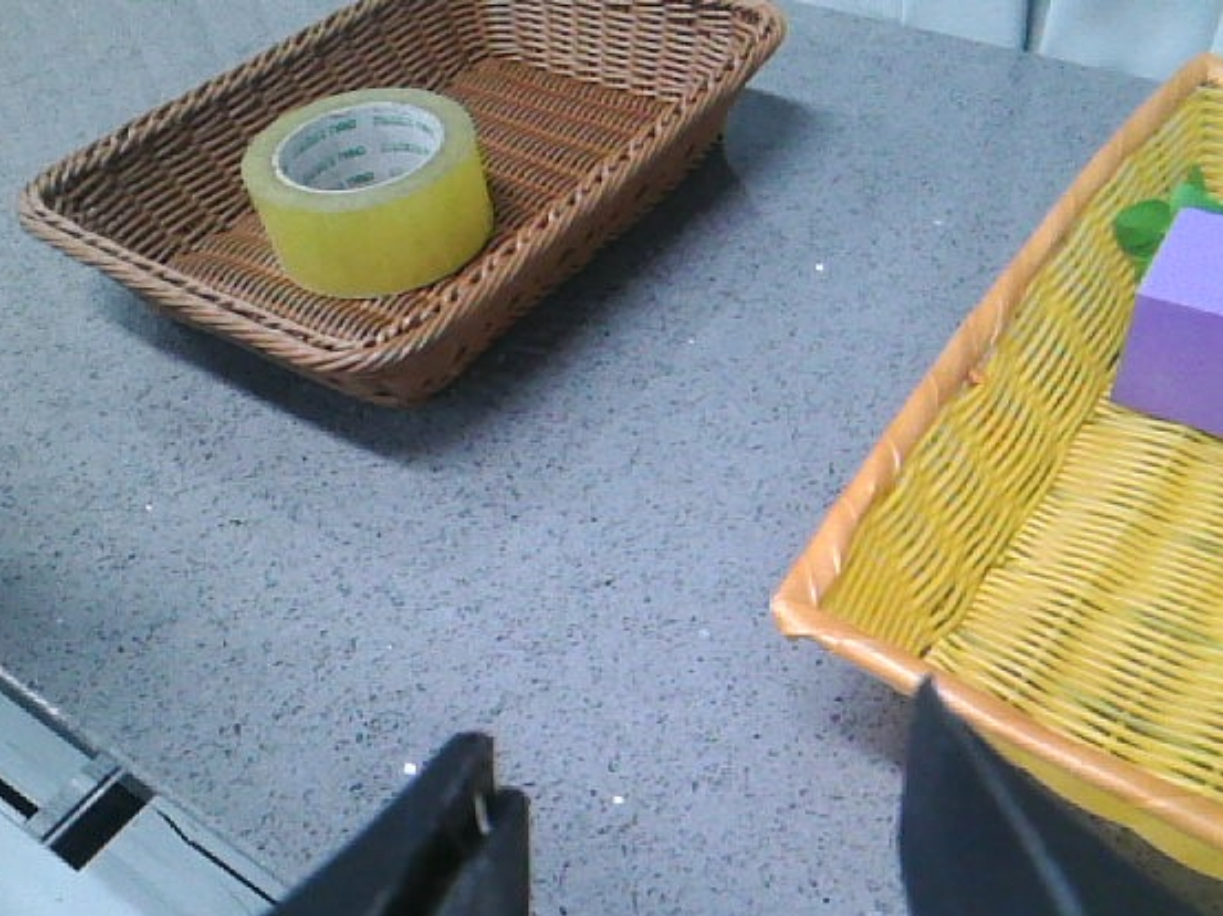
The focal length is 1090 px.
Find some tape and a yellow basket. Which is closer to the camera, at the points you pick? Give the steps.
Tape: at (346, 222), depth ≈ 49.3 cm
Yellow basket: at (1151, 607), depth ≈ 38.6 cm
Compare the depths: 38.6 < 49.3
Closer: yellow basket
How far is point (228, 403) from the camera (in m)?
0.503
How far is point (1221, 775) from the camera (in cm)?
34.2
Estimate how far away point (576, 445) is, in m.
0.473
